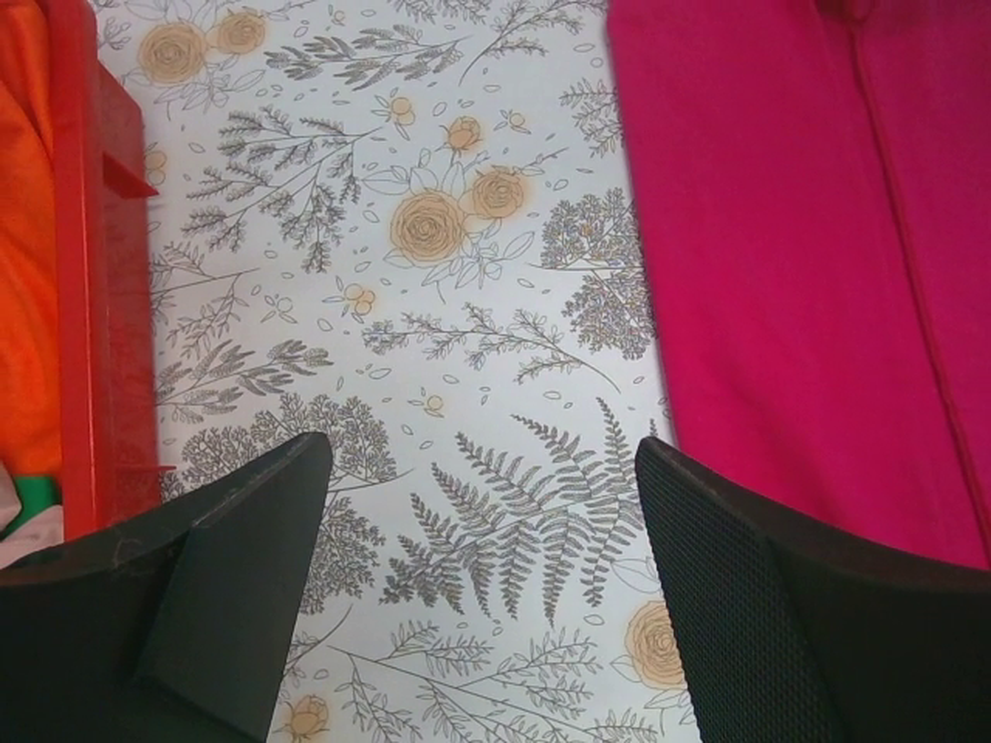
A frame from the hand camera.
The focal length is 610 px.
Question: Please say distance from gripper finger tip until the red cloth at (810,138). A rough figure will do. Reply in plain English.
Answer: Distance from the fingertips to the red cloth at (810,138): 27 cm.

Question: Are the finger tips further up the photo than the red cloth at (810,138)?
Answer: No.

